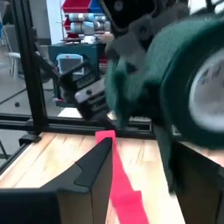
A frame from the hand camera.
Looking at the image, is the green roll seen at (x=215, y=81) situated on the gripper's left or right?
Right
